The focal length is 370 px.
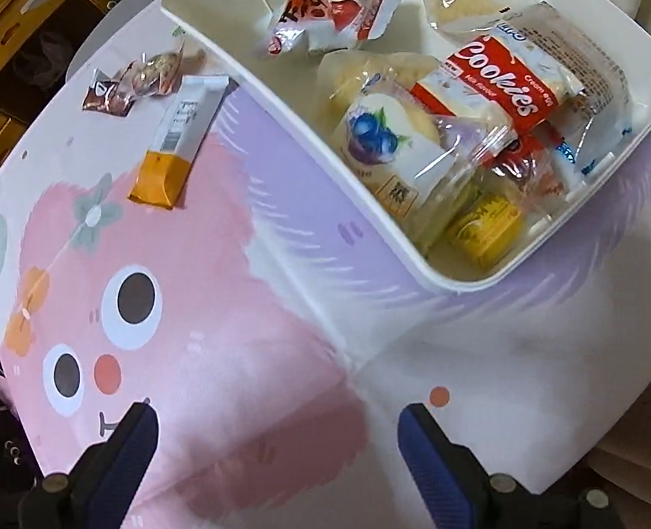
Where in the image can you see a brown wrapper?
[109, 95]

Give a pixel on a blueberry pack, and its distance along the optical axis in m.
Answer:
[385,134], 0.179 m

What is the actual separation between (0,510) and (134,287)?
0.762 ft

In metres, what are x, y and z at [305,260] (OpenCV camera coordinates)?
(-0.013, -0.002, 0.234)

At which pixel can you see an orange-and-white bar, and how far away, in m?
(174, 147), 0.256 m

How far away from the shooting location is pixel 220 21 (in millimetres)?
260

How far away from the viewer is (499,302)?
204 millimetres

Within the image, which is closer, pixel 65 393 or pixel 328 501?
pixel 328 501

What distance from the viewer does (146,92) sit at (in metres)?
0.283

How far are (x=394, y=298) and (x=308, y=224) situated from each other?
0.238ft

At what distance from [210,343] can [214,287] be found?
0.128 feet

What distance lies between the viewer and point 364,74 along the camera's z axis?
0.698 feet

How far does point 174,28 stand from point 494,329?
423 millimetres

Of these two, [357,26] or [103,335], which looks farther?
[103,335]

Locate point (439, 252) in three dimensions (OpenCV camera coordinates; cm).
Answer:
(6.4, -0.8, 20.1)

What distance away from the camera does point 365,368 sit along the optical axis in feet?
0.697

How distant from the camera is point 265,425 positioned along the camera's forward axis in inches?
8.52

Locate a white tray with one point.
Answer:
(595,171)

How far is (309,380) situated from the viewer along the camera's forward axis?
0.714 feet

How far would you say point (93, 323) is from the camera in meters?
0.264

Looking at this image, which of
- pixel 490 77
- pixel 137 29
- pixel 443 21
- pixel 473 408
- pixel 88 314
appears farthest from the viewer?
pixel 137 29
